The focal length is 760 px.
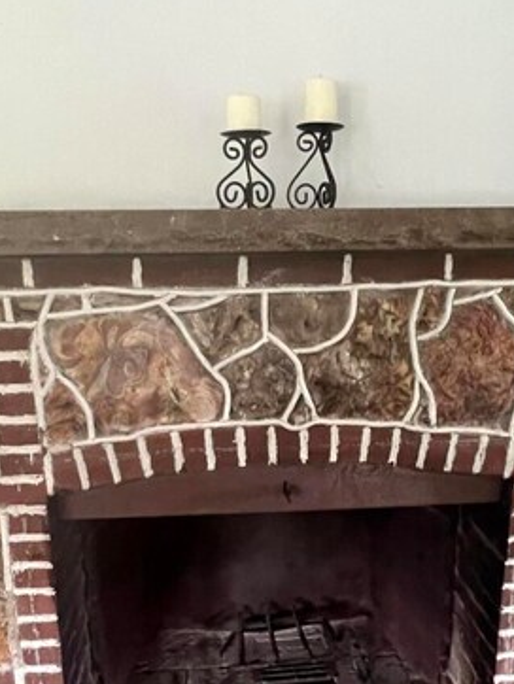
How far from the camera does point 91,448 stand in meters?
1.60

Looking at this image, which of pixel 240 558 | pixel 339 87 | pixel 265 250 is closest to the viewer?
pixel 265 250

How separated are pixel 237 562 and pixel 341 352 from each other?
0.96 m

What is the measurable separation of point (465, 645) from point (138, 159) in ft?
4.90

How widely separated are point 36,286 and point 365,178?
79 cm

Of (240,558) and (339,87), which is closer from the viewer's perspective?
(339,87)

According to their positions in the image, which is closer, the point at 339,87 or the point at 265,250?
the point at 265,250

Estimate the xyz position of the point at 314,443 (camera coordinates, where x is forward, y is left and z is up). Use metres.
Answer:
(1.64, -0.13, -0.23)

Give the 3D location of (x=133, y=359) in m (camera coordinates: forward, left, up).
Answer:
(1.58, 0.26, -0.04)

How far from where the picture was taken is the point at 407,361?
1632 millimetres

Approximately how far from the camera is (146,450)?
161 cm

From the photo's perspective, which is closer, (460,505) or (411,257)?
(411,257)

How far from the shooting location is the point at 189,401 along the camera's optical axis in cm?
161

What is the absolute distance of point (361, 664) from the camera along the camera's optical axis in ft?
7.12

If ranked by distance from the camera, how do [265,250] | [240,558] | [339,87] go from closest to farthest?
[265,250]
[339,87]
[240,558]

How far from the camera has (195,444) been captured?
162cm

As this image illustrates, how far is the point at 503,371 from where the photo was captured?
1.65 meters

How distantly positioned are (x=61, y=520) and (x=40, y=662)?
1.08ft

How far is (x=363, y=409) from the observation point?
1643mm

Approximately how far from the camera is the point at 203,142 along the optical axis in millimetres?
1751

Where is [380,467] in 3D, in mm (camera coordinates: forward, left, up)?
(1713, -284, -292)

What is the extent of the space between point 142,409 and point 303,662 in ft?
3.49

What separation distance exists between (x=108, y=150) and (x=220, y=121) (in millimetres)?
260
